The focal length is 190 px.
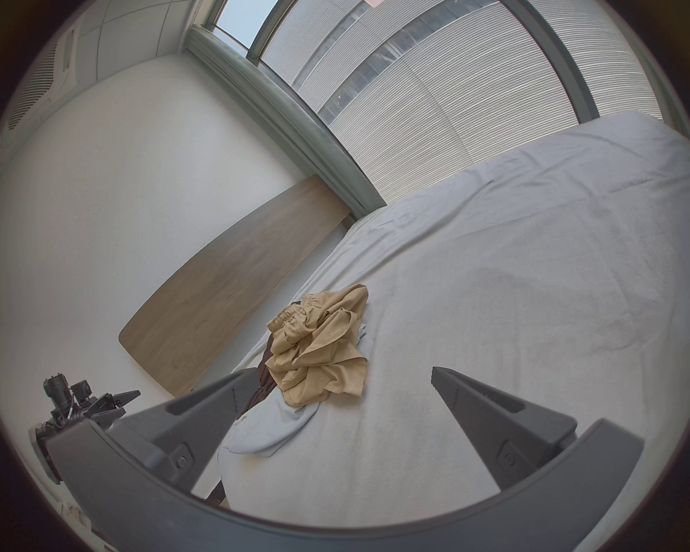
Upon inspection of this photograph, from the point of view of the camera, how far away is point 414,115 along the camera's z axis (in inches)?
31.11

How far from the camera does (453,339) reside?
23.6 cm

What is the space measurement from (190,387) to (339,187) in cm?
140.6

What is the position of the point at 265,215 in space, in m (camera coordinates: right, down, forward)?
(-0.434, -0.340, 0.966)

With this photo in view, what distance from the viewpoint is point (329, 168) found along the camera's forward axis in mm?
1134

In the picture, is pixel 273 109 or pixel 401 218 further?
pixel 273 109

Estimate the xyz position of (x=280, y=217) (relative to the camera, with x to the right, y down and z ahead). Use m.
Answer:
(-0.361, -0.339, 1.017)

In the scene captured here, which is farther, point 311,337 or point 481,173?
point 481,173

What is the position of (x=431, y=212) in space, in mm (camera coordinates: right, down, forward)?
(316, -229, 612)

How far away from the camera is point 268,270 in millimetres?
914

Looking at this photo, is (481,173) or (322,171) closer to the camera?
(481,173)

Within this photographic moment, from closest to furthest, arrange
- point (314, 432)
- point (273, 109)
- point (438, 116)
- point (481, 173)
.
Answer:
point (314, 432)
point (481, 173)
point (438, 116)
point (273, 109)

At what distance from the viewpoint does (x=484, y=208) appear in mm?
405

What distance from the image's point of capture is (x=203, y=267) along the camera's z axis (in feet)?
2.40

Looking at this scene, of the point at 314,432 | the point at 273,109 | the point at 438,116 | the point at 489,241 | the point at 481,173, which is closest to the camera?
the point at 314,432

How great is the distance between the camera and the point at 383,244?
0.68 m

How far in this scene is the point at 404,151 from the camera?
95.6cm

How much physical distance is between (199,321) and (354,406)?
2.528 ft

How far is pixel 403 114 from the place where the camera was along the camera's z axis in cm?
81.6

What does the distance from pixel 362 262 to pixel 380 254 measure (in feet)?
0.27

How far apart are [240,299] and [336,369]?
679 mm

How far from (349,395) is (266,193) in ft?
3.86

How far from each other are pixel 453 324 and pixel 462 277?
103 millimetres
